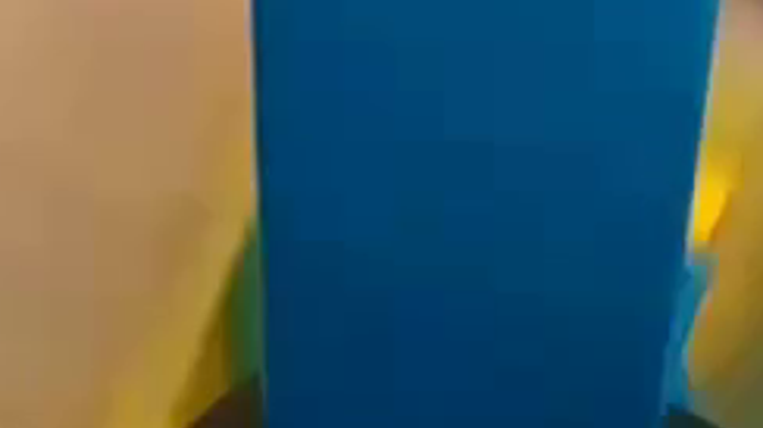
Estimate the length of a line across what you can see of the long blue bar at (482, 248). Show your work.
Actual size: about 2.9 cm
Endpoints: (264, 248), (683, 248)
Size in the image = 683 - 264 = 419 px
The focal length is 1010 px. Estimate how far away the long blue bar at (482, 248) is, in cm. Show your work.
Depth = focal length * actual size / size in the image = 1010 * 2.9 / 419 = 7.0 cm
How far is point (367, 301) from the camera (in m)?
0.07
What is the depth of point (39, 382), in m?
0.20
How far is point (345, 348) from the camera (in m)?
0.07
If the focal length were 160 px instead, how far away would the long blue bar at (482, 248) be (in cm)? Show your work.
Depth = focal length * actual size / size in the image = 160 * 2.9 / 419 = 1.1 cm
